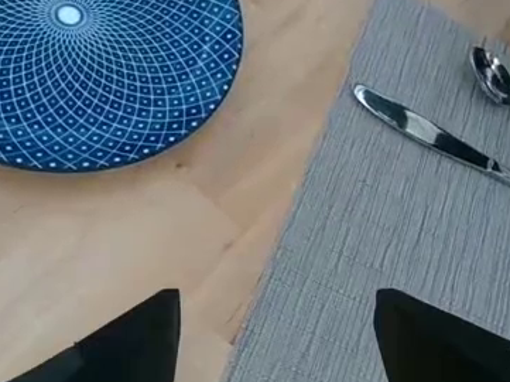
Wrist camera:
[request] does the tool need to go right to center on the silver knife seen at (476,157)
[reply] yes
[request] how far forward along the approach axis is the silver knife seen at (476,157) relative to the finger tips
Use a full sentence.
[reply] Counting only the direction the gripper points, the silver knife seen at (476,157) is ahead of the jaw tips by 0.248 meters.
